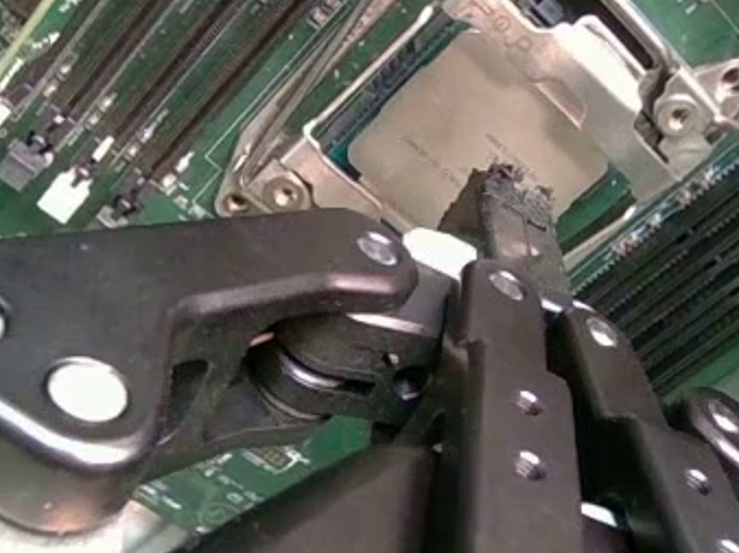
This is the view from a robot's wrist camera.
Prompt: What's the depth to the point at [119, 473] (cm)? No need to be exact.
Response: Estimated at 7 centimeters.

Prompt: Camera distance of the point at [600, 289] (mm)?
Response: Approximately 198 millimeters.

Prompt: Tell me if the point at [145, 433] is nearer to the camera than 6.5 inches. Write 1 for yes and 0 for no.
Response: 1

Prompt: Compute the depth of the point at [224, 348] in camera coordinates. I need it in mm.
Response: Depth: 97 millimeters.

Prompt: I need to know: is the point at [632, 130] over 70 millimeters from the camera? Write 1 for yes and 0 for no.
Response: 1

